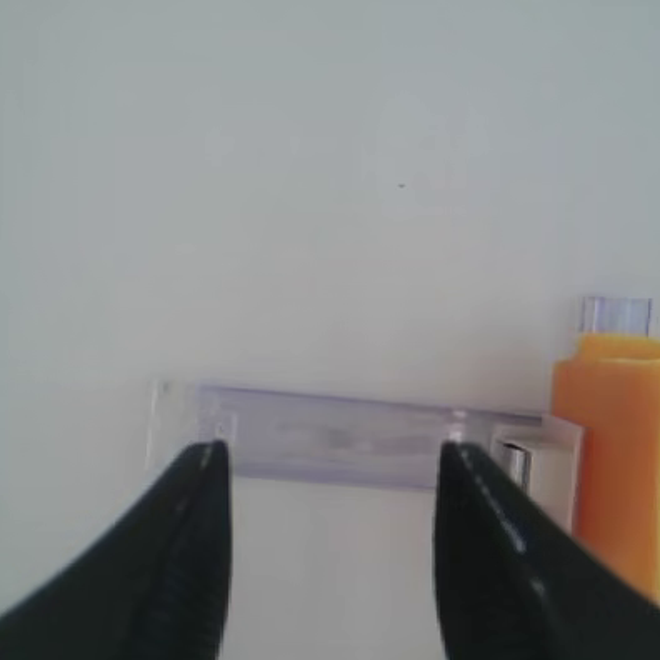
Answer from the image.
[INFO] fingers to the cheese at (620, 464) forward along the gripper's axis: 11.5 centimeters.
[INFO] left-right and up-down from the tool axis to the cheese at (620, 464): Right 9.1 centimeters and down 7.4 centimeters.
